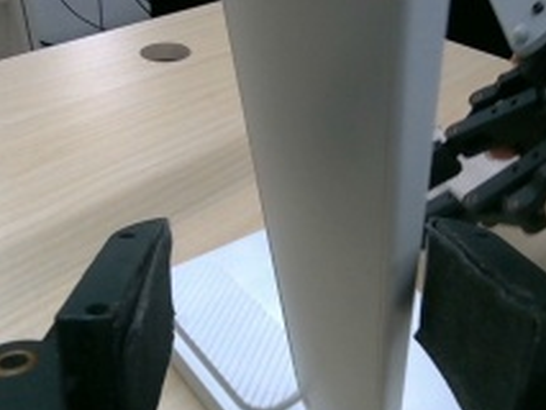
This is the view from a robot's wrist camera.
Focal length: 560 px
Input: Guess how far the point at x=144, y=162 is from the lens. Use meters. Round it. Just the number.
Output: 0.39
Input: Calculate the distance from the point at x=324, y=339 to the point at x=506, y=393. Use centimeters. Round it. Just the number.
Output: 9
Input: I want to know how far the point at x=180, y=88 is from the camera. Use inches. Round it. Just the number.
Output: 19
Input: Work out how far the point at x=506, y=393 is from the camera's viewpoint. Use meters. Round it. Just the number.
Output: 0.08
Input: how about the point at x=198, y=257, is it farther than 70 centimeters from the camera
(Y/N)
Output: N
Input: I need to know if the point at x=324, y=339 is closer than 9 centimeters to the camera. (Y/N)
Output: N
